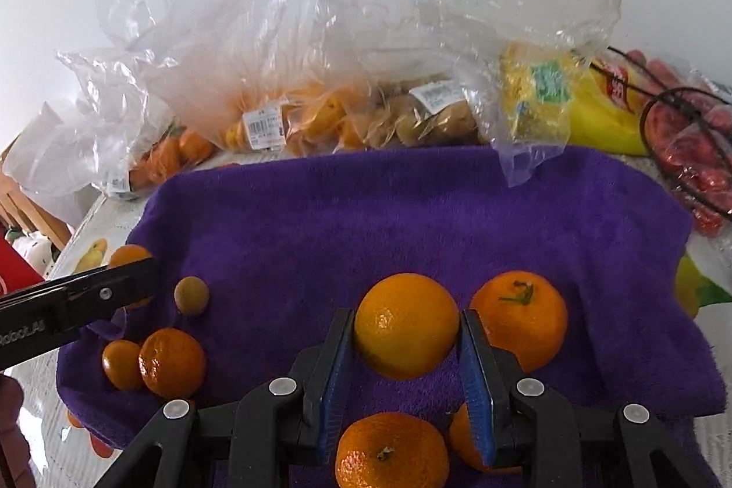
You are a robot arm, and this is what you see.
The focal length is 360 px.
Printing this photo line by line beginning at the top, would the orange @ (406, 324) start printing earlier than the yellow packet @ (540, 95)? No.
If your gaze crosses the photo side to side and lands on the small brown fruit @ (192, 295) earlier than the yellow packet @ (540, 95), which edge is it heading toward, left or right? Right.
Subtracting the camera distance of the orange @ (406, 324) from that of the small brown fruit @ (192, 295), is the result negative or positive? Positive.
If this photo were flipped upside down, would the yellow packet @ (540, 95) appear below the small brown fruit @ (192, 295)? Yes.
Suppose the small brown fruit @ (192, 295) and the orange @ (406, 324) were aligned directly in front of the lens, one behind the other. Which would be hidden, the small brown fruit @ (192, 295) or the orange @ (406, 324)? The small brown fruit.
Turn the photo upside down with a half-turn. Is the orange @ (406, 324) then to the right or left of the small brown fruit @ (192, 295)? Left.
